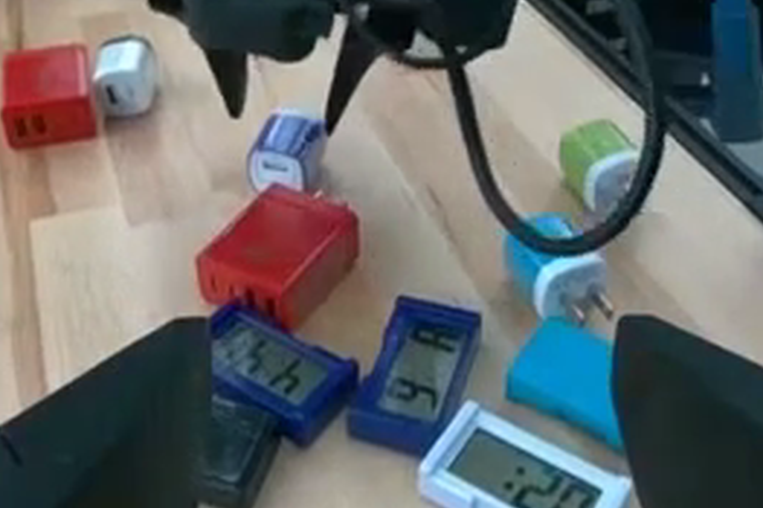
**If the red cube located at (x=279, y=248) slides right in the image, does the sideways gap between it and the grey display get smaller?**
yes

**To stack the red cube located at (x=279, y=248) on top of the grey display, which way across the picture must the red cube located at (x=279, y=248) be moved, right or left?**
right

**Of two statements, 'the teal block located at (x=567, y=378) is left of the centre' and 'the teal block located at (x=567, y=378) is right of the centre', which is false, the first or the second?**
the first

